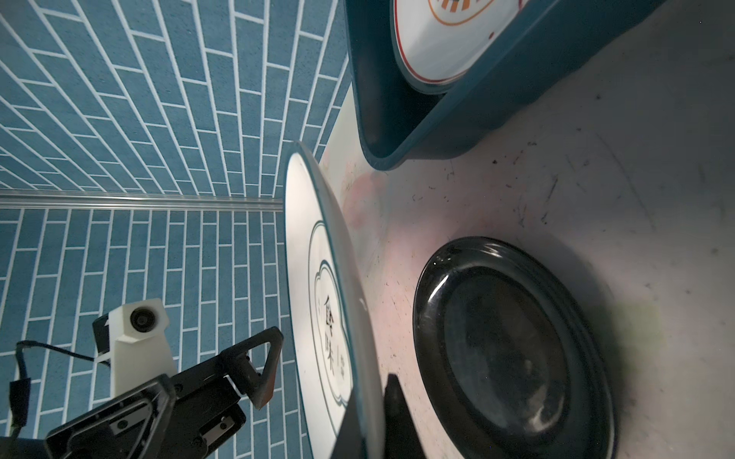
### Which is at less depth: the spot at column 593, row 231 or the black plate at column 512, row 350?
The spot at column 593, row 231.

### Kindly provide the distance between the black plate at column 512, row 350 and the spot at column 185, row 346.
0.808 m.

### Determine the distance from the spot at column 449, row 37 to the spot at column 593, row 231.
0.139 m.

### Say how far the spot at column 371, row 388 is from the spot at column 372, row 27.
0.268 m.

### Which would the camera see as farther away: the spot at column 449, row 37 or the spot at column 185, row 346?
The spot at column 185, row 346.

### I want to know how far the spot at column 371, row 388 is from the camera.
0.062 m.

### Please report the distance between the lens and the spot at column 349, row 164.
0.443 m.

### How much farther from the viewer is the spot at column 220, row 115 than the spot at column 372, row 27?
0.261 m.

